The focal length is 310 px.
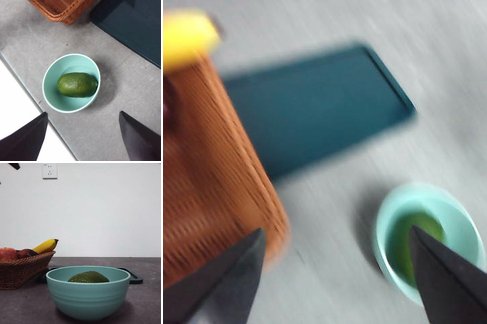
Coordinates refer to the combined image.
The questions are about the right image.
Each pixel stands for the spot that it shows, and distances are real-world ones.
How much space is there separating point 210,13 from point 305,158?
0.256 meters

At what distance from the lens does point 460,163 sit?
0.443m

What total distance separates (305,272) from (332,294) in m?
0.037

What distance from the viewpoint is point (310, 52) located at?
464 millimetres

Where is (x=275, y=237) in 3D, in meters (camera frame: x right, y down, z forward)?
(-0.043, 0.066, 0.271)

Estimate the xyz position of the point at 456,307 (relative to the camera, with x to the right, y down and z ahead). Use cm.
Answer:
(3.6, 3.9, 8.1)

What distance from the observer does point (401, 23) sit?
54.9 cm

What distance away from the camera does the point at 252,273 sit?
10.8 cm

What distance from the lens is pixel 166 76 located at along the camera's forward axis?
1.078 ft

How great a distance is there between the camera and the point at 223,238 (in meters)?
0.314

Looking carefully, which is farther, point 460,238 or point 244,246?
point 460,238

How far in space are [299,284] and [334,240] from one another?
0.060m

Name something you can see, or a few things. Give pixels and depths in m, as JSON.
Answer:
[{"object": "bowl", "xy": [390, 223], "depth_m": 0.341}]

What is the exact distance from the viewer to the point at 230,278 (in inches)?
3.62

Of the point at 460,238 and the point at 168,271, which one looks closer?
the point at 168,271

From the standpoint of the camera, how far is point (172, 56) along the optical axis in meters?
0.304

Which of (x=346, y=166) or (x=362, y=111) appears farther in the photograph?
(x=362, y=111)

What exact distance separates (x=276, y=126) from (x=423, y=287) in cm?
31.6
